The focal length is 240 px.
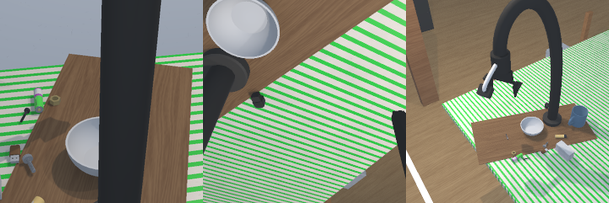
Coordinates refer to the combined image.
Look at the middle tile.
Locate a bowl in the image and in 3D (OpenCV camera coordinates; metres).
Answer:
(243, 25), at (-0.097, -0.121, 0.368)

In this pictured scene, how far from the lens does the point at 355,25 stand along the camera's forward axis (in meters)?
0.359

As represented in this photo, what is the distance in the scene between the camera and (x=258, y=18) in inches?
14.05

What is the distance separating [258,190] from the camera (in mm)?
798

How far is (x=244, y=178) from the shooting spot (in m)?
0.746

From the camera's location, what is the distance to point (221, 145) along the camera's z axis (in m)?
0.632

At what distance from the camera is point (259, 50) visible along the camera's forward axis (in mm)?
373
